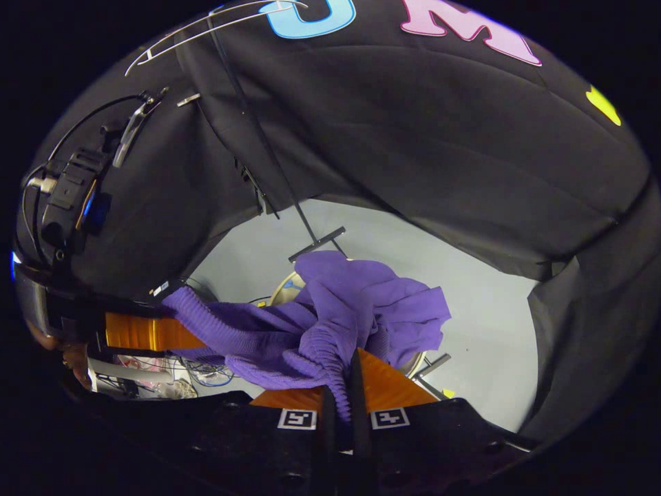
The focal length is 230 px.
**Camera-to-surface at <228, 279> range, in cm? Use a full sentence.**
The estimated depth of the surface at <228, 279> from the camera is 103.9 cm.

**Camera-to-surface at <475, 153> range, in cm? Use a full sentence.**
The estimated depth of the surface at <475, 153> from the camera is 45.3 cm.

**Camera-to-surface at <496, 245> range, in cm? Use a full sentence.**
The estimated depth of the surface at <496, 245> from the camera is 66.8 cm.

**Camera-to-surface at <268, 259> range, in cm? Use a full sentence.**
The estimated depth of the surface at <268, 259> from the camera is 101.3 cm.

**Camera-to-surface at <438, 161> range, in cm? Use a full sentence.**
The estimated depth of the surface at <438, 161> from the camera is 54.7 cm.

**Camera-to-surface at <317, 110> range, in cm? Use a full sentence.**
The estimated depth of the surface at <317, 110> from the camera is 58.4 cm.

**How far off is the surface at <344, 144> from whoever took this picture, in cm? Use a full sentence.**
The z-distance from the camera to the surface at <344, 144> is 66.5 cm.

